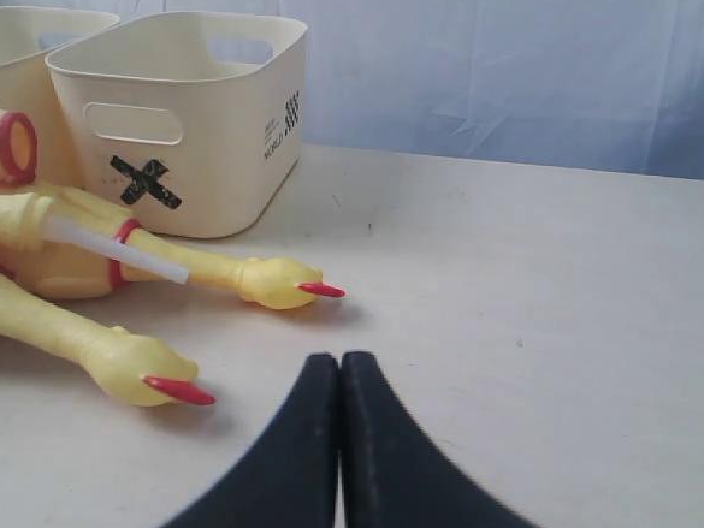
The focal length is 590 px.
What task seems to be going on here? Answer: The gripper may be about to sort or pick up the toys on the table, though it isn't holding anything yet.
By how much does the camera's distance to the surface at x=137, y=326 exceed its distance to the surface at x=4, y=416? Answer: about 66 millimeters
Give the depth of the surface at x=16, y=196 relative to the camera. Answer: about 364 millimeters
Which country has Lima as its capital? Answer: Peru
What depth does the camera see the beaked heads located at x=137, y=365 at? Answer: about 320 millimeters
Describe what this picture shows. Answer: Yellow rubber chickens with red beaks lie on the left of a pale table near cream plastic bins, with a dark gripper at the bottom and a bluish sheet behind.
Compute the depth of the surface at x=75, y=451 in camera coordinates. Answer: about 326 millimeters
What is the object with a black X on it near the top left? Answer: It is a cream-colored plastic bin with cut-out handles.
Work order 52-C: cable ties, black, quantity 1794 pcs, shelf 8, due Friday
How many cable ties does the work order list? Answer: 1794 pcs
